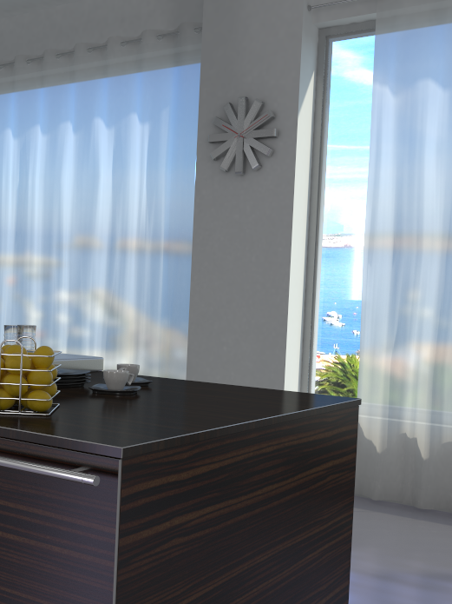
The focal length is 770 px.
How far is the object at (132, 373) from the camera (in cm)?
262.5
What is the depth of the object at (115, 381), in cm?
235.3
